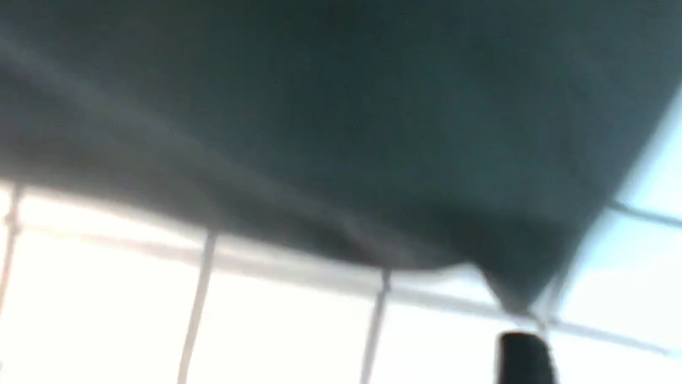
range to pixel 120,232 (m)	0.201
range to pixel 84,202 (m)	0.199
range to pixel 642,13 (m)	0.170
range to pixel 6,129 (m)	0.191
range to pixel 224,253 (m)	0.203
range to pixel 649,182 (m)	0.186
